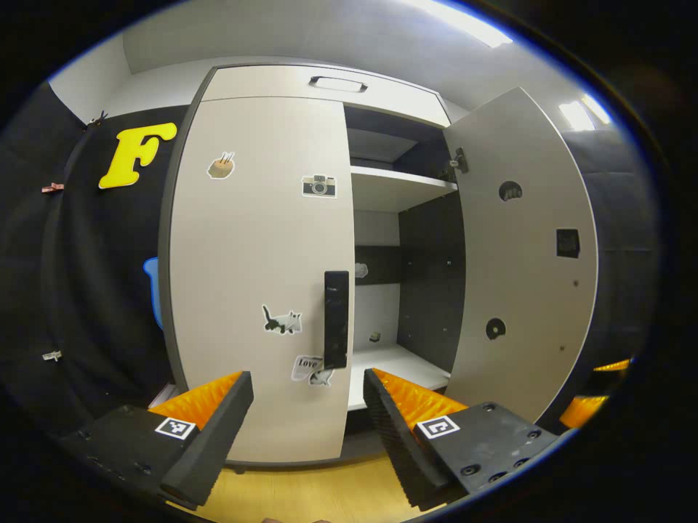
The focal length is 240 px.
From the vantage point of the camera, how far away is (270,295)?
11.31 inches

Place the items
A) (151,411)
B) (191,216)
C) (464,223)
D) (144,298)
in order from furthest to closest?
(144,298) → (464,223) → (191,216) → (151,411)

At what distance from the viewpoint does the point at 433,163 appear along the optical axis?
1.606ft

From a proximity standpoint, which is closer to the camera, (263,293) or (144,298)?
(263,293)

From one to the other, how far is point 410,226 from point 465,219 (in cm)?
21.7

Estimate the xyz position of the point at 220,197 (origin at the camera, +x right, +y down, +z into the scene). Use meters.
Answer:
(-0.170, -0.102, 0.270)

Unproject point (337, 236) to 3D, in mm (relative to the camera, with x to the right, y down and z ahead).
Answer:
(-16, -39, 319)

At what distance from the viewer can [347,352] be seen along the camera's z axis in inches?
12.25

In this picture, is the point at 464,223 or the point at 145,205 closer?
the point at 464,223

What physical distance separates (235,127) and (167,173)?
0.135 m

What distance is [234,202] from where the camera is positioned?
0.905ft

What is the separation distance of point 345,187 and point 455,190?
0.264 metres

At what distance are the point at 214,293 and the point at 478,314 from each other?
0.443 m

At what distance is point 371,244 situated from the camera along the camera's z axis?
655 millimetres

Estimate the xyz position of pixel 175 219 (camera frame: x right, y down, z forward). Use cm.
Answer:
(-23.2, -6.9, 24.7)

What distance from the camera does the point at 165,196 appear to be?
240mm

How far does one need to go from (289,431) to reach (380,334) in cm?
41.8

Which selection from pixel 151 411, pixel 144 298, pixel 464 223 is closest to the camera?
pixel 151 411

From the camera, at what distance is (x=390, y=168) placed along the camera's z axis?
69.1 centimetres

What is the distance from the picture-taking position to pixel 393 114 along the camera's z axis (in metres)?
0.378

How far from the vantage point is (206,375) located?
25.2 cm

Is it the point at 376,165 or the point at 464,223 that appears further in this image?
the point at 376,165

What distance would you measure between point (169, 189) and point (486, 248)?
20.54 inches
